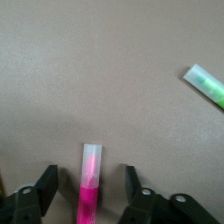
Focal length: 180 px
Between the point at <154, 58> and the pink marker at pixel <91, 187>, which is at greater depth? Between the point at <154, 58> and the pink marker at pixel <91, 187>, the more distant from the lens is the point at <154, 58>.
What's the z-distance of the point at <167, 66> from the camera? In camera coordinates, the point at <167, 66> has a depth of 169 millimeters.
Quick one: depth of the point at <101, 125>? The depth at the point at <101, 125> is 163 millimeters.
